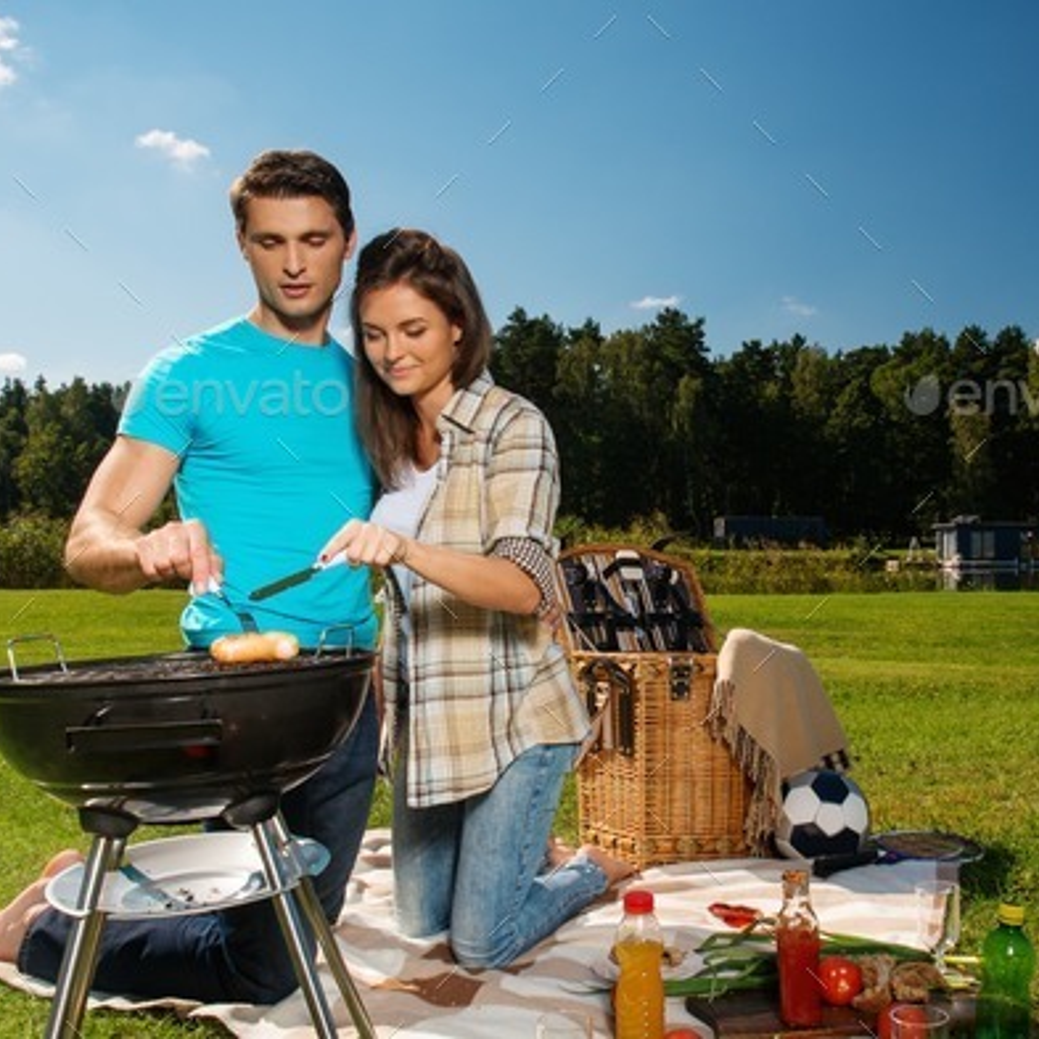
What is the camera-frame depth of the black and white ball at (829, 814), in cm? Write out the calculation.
Edge pixels: (778, 822), (870, 822)
Real size parallel to the image plane ~ 30.1 cm
Size in pixels = 870 - 778 = 92 px
Focal length ~ 1230 px
Distance from the camera = focal length * real size / size in pixels = 1230 * 30.1 / 92 = 402.4 cm
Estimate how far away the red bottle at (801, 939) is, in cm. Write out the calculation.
Edge pixels: (793, 868), (802, 1029)
Real size parallel to the image plane ~ 34.1 cm
Size in pixels = sqrt((802 - 793)**2 + (1029 - 868)**2) = 161 px
Distance from the camera = focal length * real size / size in pixels = 1230 * 34.1 / 161 = 260.5 cm
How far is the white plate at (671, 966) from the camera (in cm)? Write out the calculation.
Edge pixels: (589, 965), (702, 962)
Real size parallel to the image plane ~ 27.3 cm
Size in pixels = sqrt((702 - 589)**2 + (965 - 962)**2) = 113 px
Distance from the camera = focal length * real size / size in pixels = 1230 * 27.3 / 113 = 297.2 cm
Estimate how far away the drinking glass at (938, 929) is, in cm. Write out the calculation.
Edge pixels: (938, 880), (938, 967)
Real size parallel to the image plane ~ 22.9 cm
Size in pixels = 967 - 880 = 87 px
Distance from the camera = focal length * real size / size in pixels = 1230 * 22.9 / 87 = 323.8 cm
